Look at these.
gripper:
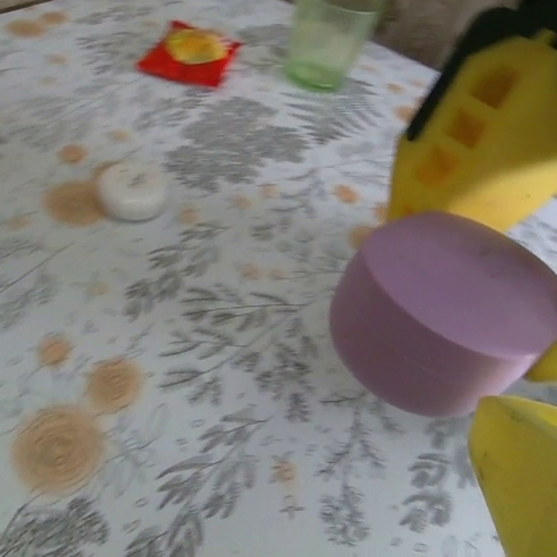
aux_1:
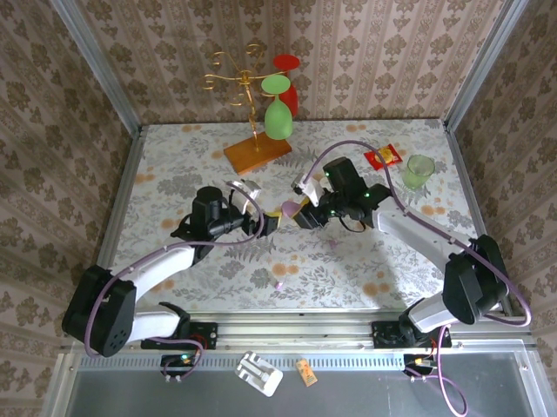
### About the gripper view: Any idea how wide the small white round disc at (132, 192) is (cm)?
About 4.8 cm, judging by the image.

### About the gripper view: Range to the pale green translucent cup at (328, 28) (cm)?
The pale green translucent cup at (328, 28) sits about 48.2 cm away.

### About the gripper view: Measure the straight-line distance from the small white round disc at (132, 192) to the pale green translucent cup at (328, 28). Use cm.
Just about 26.9 cm.

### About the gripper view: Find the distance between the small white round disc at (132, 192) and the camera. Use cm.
That's 35.0 cm.

